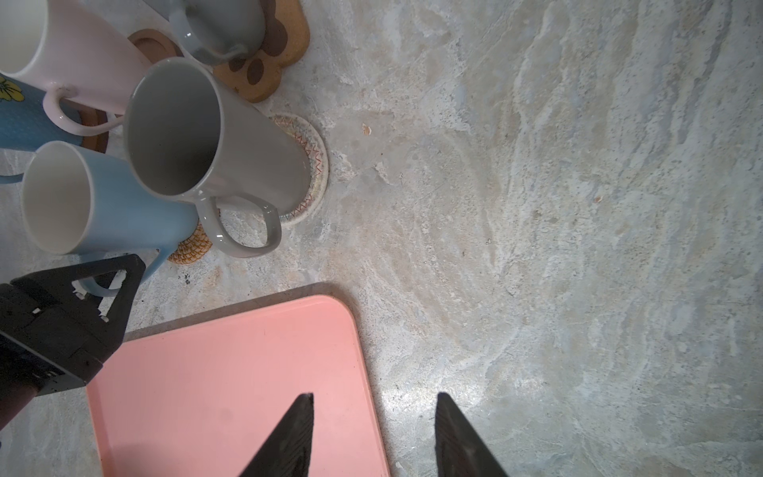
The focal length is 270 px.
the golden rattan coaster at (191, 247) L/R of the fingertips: left
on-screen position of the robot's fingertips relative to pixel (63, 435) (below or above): above
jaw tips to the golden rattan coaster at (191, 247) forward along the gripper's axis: 224 mm
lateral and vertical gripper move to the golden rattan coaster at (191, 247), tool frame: left by 201 mm, then down by 43 mm
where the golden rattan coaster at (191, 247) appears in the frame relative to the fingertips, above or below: above
